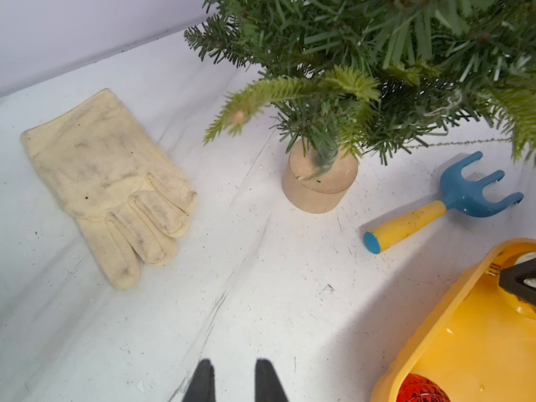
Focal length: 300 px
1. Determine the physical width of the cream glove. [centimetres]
~12.8 cm.
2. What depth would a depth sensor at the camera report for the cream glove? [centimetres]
~36.6 cm.
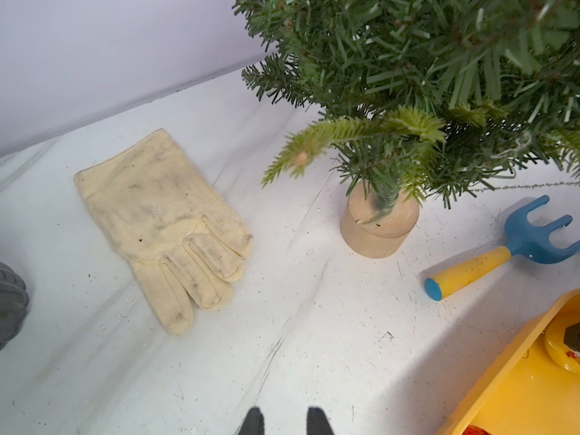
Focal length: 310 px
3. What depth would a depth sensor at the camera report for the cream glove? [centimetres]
~36.3 cm.
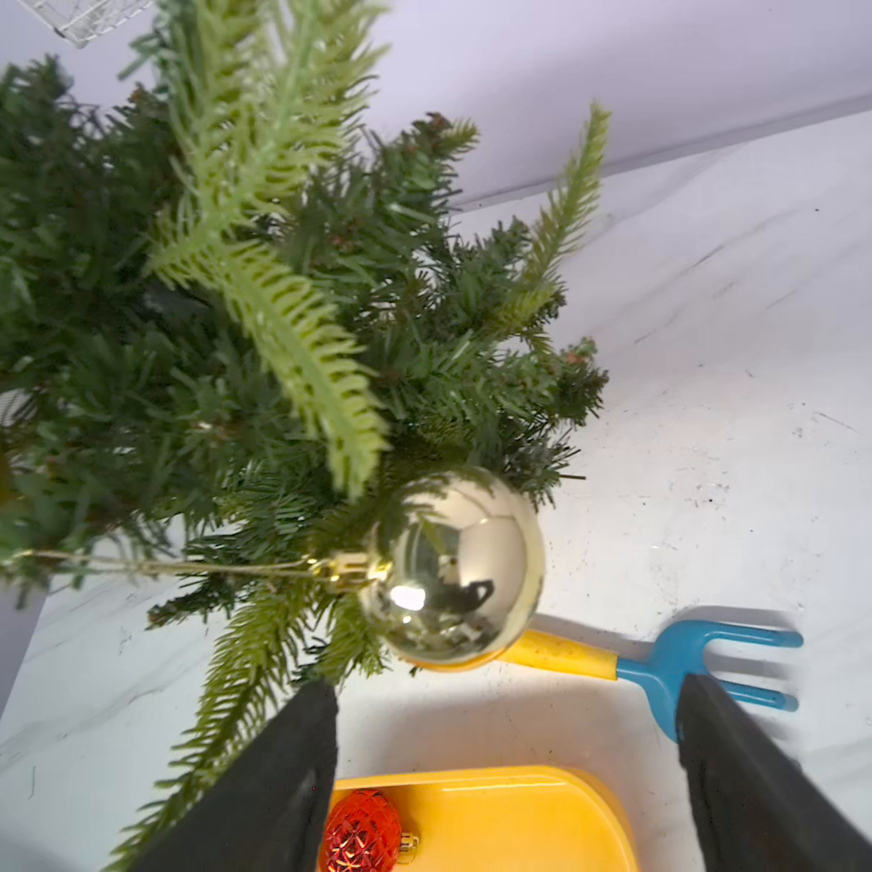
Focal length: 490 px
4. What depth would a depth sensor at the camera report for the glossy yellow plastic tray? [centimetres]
~33.7 cm.
